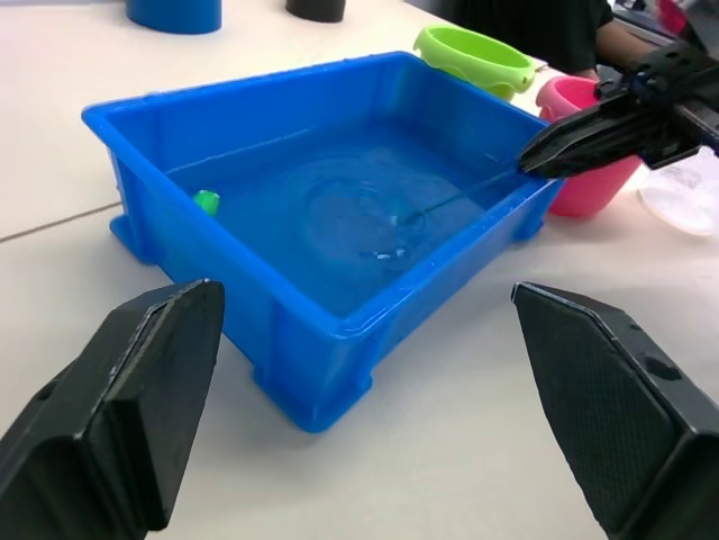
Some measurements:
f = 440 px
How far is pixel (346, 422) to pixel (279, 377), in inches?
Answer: 1.5 in.
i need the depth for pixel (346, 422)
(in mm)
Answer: 204 mm.
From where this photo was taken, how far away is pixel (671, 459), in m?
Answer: 0.056 m.
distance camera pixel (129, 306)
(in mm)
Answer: 73 mm.
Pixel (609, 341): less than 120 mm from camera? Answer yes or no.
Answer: Yes.
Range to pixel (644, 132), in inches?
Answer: 9.5 in.
